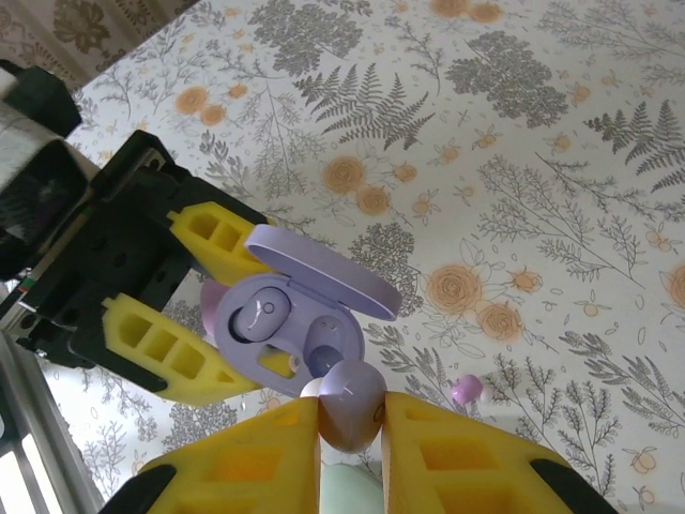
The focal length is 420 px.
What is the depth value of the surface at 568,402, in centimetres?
28.2 centimetres
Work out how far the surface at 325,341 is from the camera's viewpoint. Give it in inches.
6.4 inches
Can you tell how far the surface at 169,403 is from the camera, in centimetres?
33.6 centimetres
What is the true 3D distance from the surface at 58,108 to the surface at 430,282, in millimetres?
268 millimetres
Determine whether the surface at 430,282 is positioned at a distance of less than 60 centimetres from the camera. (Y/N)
Y
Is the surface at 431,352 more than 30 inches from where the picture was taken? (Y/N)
N
